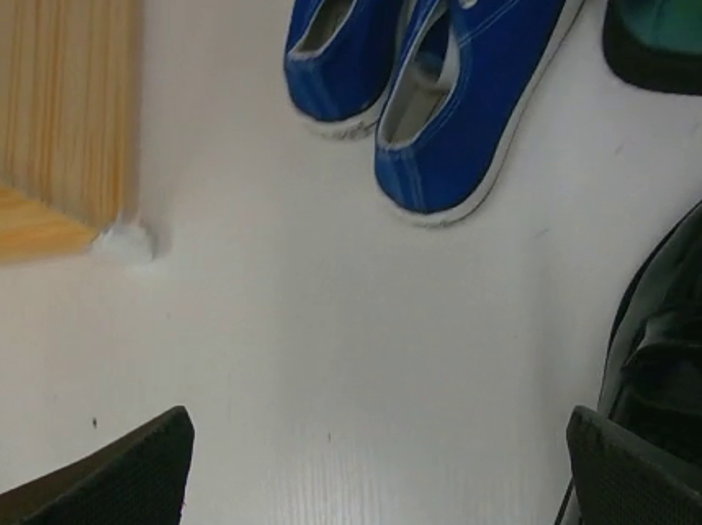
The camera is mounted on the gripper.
Reading the image line by line, starting at the top like a page of text, which of the white round corner connector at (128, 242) or the blue sneaker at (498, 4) comes earlier?
the blue sneaker

If you covered the half of the photo that doesn't show the blue sneaker, which half would stay visible, right or left?
right

Looking from the camera, on which side of the white round corner connector would you fail to find the blue sneaker, left or right?
left

